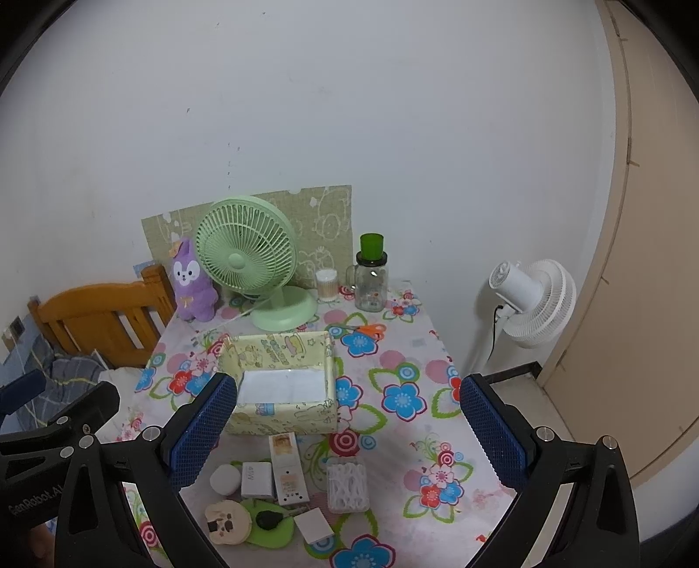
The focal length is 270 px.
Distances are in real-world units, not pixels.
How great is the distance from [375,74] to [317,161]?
265 millimetres

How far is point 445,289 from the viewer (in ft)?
2.761

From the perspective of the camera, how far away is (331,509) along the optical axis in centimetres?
28.8

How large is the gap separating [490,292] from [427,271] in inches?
11.54

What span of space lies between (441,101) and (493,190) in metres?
0.302

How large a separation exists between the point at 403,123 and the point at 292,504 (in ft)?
2.593

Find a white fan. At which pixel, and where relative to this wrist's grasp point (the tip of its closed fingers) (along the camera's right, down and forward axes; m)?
(531, 302), offset (0.534, -0.028, 0.523)

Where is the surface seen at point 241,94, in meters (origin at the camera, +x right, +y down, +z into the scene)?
(-0.245, -0.472, 0.451)

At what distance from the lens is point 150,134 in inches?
17.61

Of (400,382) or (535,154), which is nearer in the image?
(400,382)

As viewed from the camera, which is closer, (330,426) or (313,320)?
(330,426)

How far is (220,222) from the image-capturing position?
423 mm

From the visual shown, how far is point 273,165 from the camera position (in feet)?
1.870

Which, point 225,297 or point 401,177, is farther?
point 225,297

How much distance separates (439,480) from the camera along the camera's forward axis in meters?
0.320

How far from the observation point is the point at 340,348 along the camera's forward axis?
1.862 ft

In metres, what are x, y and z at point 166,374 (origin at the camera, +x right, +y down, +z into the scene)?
(-0.416, 0.172, 0.499)

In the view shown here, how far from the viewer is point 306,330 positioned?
619mm
